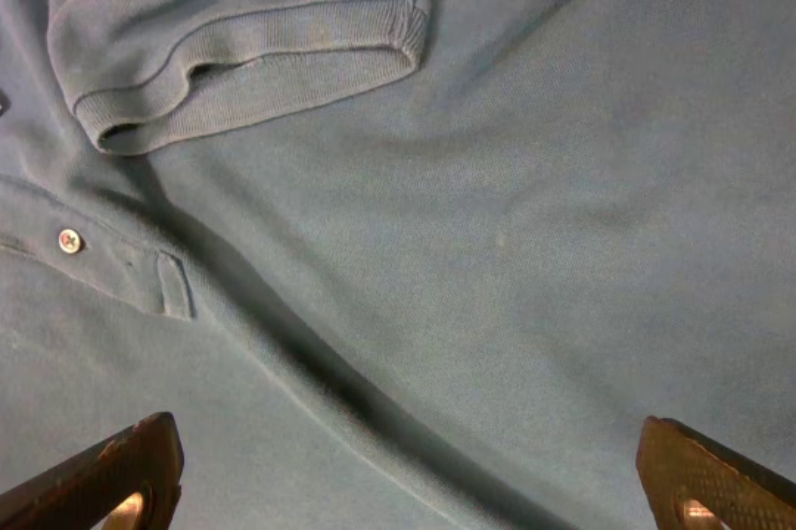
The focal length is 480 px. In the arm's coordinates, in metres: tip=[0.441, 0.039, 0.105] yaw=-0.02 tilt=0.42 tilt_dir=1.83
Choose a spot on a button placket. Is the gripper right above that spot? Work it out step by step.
Button placket: pixel (67, 240)
Spot straight below the gripper: (453, 336)
Offset right in the picture ≈ -0.193 m
Offset up in the picture ≈ 0.041 m
Picture right, in the arm's axes = (cos(yaw), sin(yaw)) = (cos(-0.02), sin(-0.02)) = (1.000, -0.020)
Picture up, in the arm's axes = (-sin(yaw), cos(yaw)) = (0.020, 1.000)
Move = offset right · picture right + offset up · picture up = -0.193 · (1.000, -0.020) + 0.041 · (0.020, 1.000) = (-0.192, 0.045) m
Goal = tip + move = (0.441, 0.039) + (-0.192, 0.045) = (0.249, 0.084) m
Distance to move = √((-0.192)² + 0.045²) = 0.197 m
Lined up (within 0.02 m)? 0.197 ≥ 0.02, so no
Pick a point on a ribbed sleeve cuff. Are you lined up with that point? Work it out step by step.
Ribbed sleeve cuff: pixel (248, 74)
Spot straight below the gripper: (453, 336)
Offset right in the picture ≈ -0.095 m
Offset up in the picture ≈ 0.118 m
Picture right, in the arm's axes = (cos(yaw), sin(yaw)) = (cos(-0.02), sin(-0.02)) = (1.000, -0.020)
Picture up, in the arm's axes = (-sin(yaw), cos(yaw)) = (0.020, 1.000)
Move = offset right · picture right + offset up · picture up = -0.095 · (1.000, -0.020) + 0.118 · (0.020, 1.000) = (-0.093, 0.120) m
Goal = tip + move = (0.441, 0.039) + (-0.093, 0.120) = (0.348, 0.159) m
Distance to move = √((-0.093)² + 0.120²) = 0.152 m
Lined up (within 0.02 m)? 0.152 ≥ 0.02, so no
